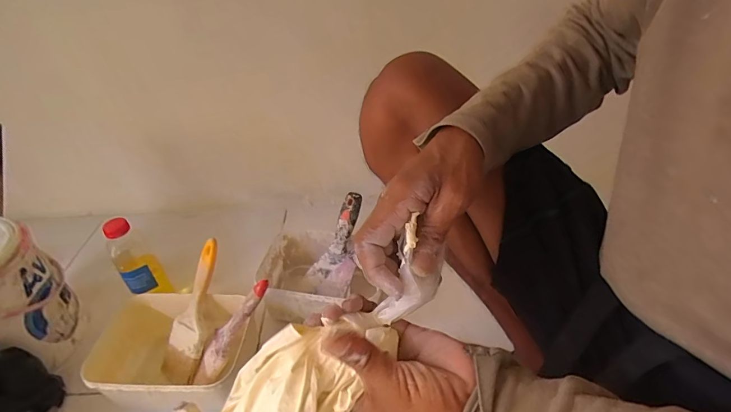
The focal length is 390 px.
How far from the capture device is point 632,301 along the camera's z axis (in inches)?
11.89

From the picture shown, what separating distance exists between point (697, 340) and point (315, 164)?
2.319 ft

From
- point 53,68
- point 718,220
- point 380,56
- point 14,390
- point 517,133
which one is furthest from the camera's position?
point 380,56

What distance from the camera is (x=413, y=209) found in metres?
0.270

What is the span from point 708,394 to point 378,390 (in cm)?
22.8

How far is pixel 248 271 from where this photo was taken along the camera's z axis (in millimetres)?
740

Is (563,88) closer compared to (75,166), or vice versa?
(563,88)

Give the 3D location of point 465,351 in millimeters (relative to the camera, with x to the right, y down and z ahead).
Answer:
(69, 100, 267)

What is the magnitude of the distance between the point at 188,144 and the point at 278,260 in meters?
0.309

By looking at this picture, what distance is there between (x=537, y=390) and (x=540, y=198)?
0.714 ft

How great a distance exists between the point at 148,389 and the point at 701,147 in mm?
580

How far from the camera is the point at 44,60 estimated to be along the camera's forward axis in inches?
21.21

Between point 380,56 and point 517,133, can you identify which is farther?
point 380,56

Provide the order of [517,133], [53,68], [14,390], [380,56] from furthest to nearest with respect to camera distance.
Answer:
[380,56] → [53,68] → [14,390] → [517,133]

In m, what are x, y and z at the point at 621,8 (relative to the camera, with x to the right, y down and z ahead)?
(0.206, -0.158, 0.312)

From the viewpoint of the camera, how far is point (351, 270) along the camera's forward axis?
2.092 feet

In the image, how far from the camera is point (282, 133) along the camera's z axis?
2.498ft

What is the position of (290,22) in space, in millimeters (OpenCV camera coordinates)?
(-96, -235, 497)

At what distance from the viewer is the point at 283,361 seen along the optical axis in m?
0.279

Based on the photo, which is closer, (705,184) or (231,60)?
(705,184)

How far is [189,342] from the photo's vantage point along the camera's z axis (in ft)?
1.805

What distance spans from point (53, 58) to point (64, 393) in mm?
468

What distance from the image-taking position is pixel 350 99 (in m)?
0.769
